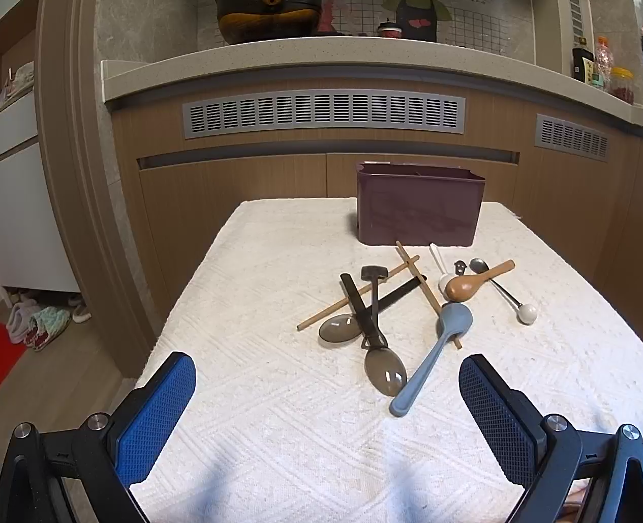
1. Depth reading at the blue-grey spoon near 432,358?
about 24.4 centimeters
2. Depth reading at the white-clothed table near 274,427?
about 20.1 centimeters
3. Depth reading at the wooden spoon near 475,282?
about 33.4 centimeters
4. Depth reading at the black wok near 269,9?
about 57.6 centimeters
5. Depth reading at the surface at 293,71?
about 53.2 centimeters
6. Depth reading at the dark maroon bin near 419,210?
about 41.9 centimeters
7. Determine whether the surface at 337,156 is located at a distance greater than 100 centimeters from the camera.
no
